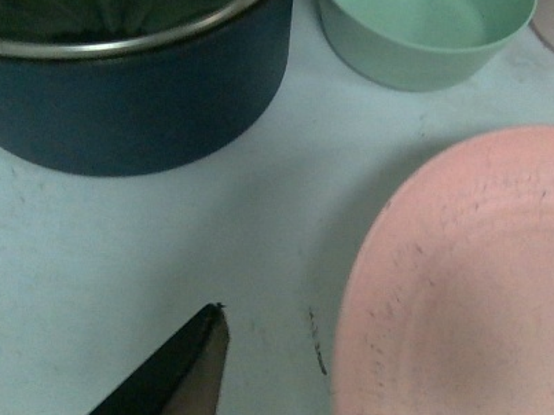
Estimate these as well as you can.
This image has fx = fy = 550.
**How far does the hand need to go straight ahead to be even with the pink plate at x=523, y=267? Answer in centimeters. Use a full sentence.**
In the pointing direction, the distance still to close between the jaws and the pink plate at x=523, y=267 is 11.7 centimeters.

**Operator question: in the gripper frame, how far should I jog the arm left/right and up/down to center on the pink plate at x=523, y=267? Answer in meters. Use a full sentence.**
In the tool frame, pointing the fingers straight at the pink plate at x=523, y=267 calls for a shift of 0.072 meters right and 0.081 meters down.

